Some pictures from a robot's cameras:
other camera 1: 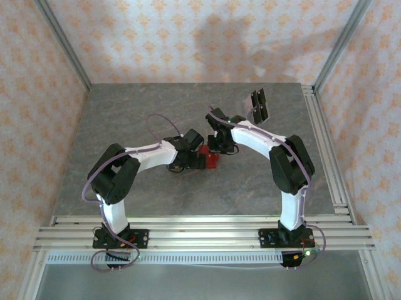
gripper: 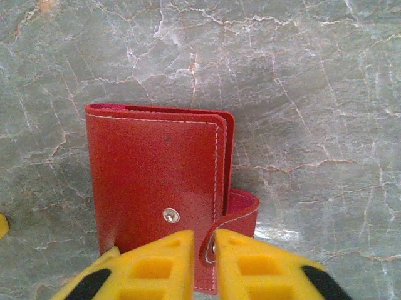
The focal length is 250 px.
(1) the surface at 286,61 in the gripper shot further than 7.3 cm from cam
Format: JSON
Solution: {"answer": true}
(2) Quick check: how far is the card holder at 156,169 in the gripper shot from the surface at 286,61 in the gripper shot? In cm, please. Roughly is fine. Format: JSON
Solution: {"answer_cm": 8}
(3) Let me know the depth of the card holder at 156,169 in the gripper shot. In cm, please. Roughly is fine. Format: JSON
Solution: {"answer_cm": 12}
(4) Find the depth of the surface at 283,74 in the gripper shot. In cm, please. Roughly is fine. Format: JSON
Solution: {"answer_cm": 11}
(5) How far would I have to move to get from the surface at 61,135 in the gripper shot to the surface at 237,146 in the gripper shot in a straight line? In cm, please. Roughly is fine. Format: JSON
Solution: {"answer_cm": 10}
